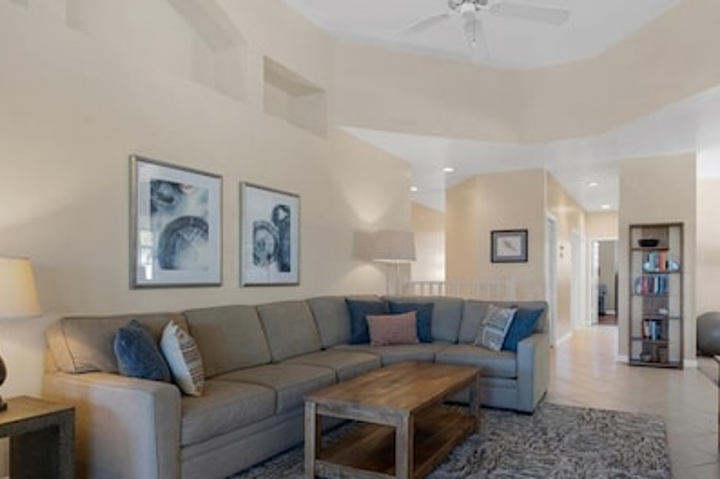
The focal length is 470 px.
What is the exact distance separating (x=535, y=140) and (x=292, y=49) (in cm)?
279

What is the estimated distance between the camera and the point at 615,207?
9269 millimetres

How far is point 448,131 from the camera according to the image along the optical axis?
207 inches

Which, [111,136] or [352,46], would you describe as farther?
[352,46]

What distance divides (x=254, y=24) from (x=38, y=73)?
180 cm

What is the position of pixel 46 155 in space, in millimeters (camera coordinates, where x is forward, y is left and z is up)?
(2786, 1641, 425)

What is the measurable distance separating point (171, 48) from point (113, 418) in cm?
271

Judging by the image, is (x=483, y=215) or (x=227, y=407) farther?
(x=483, y=215)

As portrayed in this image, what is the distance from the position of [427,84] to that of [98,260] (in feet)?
12.1

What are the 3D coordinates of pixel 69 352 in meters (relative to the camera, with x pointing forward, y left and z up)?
(2.59, 1.48, -0.61)

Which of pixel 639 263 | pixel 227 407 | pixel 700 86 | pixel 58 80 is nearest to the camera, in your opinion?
pixel 227 407

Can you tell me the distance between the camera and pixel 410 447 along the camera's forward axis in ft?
7.06

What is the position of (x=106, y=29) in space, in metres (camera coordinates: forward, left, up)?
(3.39, 1.59, 1.32)

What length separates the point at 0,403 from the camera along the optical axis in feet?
7.16

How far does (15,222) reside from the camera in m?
2.63

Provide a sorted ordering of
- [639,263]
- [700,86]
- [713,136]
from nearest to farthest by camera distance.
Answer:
1. [700,86]
2. [713,136]
3. [639,263]

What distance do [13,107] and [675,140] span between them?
5789 millimetres

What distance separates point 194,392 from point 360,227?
10.5 feet

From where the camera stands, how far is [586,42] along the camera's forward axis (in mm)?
4604

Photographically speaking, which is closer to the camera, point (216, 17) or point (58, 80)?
point (58, 80)

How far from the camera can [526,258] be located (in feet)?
20.8

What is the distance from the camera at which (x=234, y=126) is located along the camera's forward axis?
3.95m

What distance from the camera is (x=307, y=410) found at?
241cm
